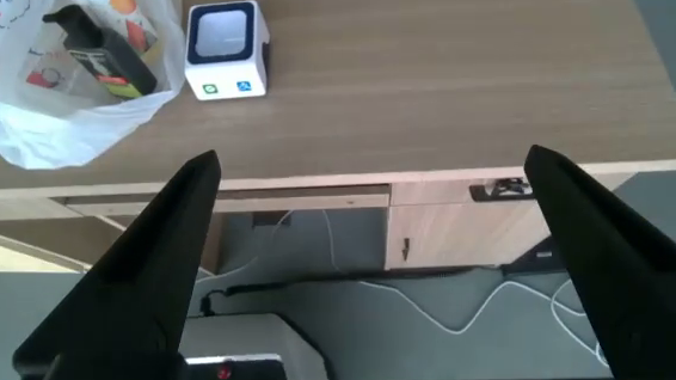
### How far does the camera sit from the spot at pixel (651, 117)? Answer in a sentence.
It's 46.5 centimeters away.

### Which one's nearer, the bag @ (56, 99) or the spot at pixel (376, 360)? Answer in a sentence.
The bag @ (56, 99) sits closer.

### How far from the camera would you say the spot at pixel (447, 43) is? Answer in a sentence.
That's 53.4 centimeters.

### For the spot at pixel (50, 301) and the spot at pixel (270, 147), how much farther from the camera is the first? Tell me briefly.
Roughly 69.7 centimeters.

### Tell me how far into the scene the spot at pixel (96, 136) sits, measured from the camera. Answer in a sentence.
It's 45.6 centimeters away.

